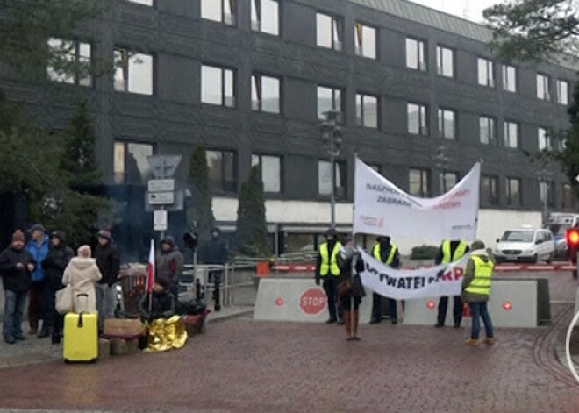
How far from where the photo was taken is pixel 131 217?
30.1 meters

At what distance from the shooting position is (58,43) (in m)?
26.1

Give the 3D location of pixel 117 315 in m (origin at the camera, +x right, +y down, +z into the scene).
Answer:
(-3.17, 2.01, 19.66)

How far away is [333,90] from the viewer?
50406mm

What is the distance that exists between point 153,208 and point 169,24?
21.4 m

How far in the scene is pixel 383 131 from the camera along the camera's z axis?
5347 cm

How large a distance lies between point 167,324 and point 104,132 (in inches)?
900

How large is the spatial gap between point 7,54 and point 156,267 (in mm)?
8263

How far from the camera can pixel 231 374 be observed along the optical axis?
14234mm

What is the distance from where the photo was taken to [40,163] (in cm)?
2341

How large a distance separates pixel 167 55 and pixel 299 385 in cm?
2996

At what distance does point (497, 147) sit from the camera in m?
63.1

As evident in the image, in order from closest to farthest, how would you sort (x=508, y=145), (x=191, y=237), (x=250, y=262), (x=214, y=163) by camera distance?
(x=191, y=237) → (x=250, y=262) → (x=214, y=163) → (x=508, y=145)

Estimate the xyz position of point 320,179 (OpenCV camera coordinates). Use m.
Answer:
(1.45, -1.27, 49.66)

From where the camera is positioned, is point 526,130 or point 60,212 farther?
point 526,130

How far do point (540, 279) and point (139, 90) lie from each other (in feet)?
77.1

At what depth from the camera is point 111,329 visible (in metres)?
16.8

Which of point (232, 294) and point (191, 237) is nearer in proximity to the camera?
point (191, 237)

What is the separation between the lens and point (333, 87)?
5031 cm

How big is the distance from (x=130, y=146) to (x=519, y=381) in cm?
2892

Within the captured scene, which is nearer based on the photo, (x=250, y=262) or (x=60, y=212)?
(x=60, y=212)

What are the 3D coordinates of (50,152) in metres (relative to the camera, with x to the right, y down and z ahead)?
(-5.40, -1.23, 24.03)

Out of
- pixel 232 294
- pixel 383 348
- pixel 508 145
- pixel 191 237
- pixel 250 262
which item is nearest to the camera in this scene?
pixel 383 348
